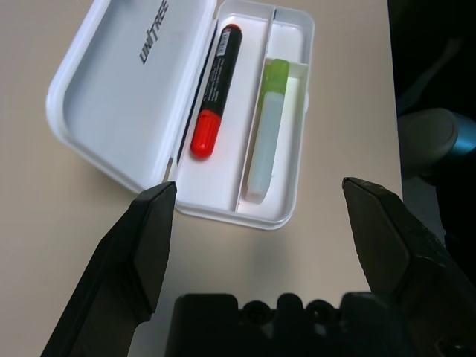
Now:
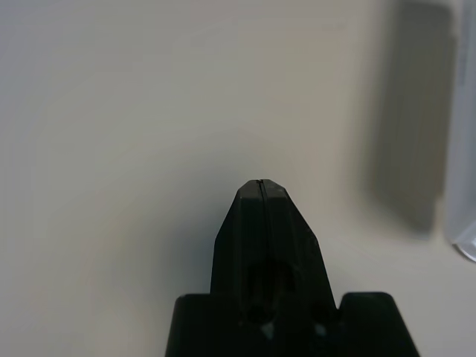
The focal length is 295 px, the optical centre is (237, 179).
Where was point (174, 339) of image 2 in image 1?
on the gripper
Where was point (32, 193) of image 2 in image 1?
out of view
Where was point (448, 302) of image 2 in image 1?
[206, 250]
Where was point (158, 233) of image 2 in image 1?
out of view
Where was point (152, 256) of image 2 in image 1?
out of view
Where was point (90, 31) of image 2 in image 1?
out of view
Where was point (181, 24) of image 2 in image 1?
out of view
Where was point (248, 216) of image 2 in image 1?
on the gripper
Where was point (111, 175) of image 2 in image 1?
out of view
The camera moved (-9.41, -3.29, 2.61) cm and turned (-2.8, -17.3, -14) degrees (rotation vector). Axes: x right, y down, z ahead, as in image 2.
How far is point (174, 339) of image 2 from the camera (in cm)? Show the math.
Match in image 1: it moves with the camera, so can't triangulate
Depth ≈ 5.6 cm
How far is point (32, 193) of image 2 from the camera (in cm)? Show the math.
Match in image 1: out of view, so can't triangulate
Depth ≈ 21.8 cm
